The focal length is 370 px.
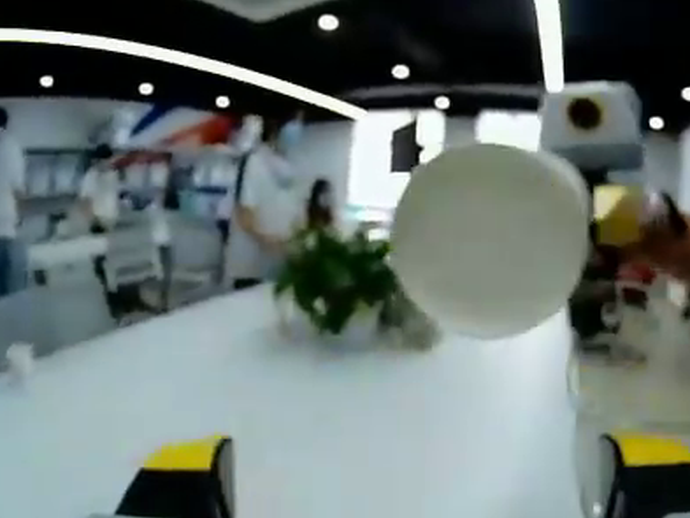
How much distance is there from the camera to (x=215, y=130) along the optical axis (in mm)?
5633

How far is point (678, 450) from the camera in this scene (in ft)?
0.20

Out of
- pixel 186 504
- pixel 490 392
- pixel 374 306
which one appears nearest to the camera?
pixel 186 504

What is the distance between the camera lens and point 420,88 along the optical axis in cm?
475.8

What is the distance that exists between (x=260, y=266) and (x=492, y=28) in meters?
3.22

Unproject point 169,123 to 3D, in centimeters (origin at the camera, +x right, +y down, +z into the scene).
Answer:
(-272.8, -204.4, 498.4)

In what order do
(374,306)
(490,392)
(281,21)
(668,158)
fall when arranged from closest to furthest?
(490,392)
(374,306)
(281,21)
(668,158)

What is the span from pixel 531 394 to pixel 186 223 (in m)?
3.10

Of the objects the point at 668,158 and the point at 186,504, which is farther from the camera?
the point at 668,158

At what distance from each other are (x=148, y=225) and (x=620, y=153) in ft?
10.43

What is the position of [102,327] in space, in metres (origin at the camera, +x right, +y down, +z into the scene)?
(-0.756, 0.191, 0.960)

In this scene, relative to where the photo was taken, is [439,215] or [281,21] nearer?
[439,215]

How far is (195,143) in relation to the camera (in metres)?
5.36

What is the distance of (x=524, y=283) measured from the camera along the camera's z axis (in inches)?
3.87

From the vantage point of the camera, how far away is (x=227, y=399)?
0.68 m

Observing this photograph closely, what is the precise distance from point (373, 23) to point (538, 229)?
13.205 ft

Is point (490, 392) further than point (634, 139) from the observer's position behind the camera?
Yes

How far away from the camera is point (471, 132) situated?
5.42 m

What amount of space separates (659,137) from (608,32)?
8.595 feet

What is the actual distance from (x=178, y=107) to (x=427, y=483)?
600.7 cm

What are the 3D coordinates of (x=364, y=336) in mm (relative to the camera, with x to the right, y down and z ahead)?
(49, 201, 963)

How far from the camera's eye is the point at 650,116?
11.856 feet

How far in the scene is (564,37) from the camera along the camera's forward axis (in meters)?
2.71
